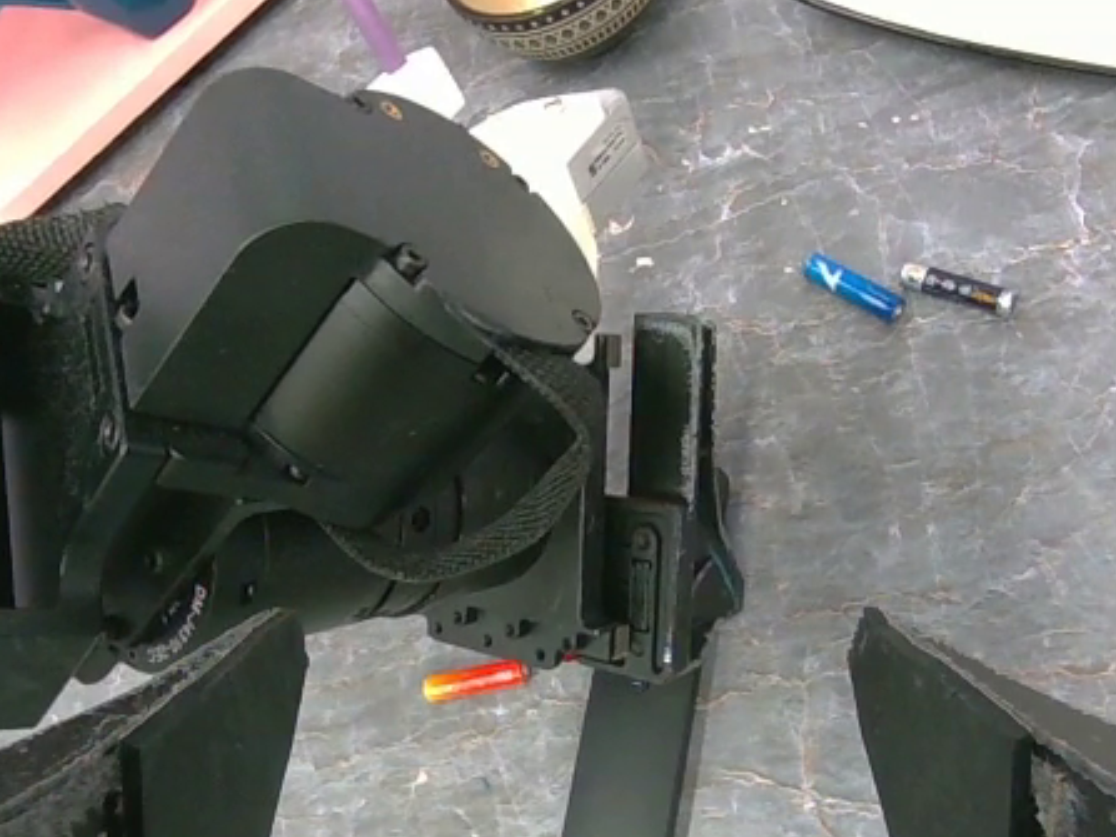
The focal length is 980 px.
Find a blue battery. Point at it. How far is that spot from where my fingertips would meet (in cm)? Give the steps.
Where the fingertips would meet: at (572, 636), depth: about 14.9 cm
Blue battery: at (822, 271), depth: about 37.7 cm
Forward = object depth - fingertip depth = 37.7 - 14.9 = 22.8 cm
Right of the fingertips: about 9.3 cm
Down from the fingertips: about -11.3 cm
Total distance = sqrt(forward^2 + right^2 + down^2) = sqrt(22.8^2 + 9.3^2 + (-11.3)^2) = 27.1 cm
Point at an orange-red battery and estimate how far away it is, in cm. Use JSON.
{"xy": [455, 688], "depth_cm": 38.1}
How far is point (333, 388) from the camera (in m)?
0.154
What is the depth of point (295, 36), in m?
0.570
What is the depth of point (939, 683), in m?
0.116
